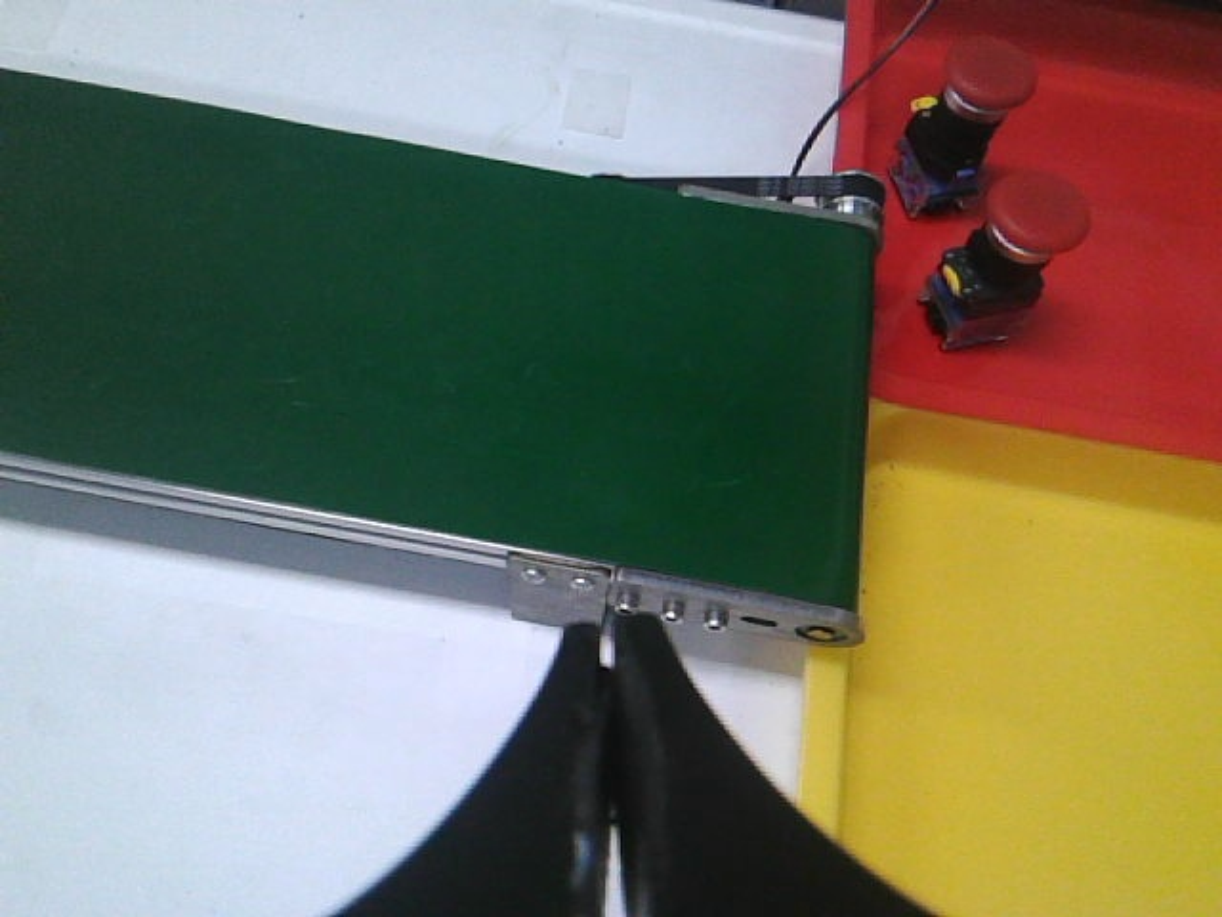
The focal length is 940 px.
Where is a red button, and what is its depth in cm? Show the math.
Position in the image: (990, 75)
Endpoints: (946, 73), (1035, 73)
Apparent size = 1035 − 946 = 89 px
True size ≈ 3.7 cm
Depth = focal length × true size ÷ apparent size = 940 × 3.7 ÷ 89 = 39.1 cm
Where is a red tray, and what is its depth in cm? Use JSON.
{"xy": [1114, 362], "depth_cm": 41.7}
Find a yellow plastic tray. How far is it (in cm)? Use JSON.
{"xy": [1016, 759], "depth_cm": 34.0}
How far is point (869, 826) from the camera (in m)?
0.33
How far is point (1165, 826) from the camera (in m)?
0.33
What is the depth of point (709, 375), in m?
0.32
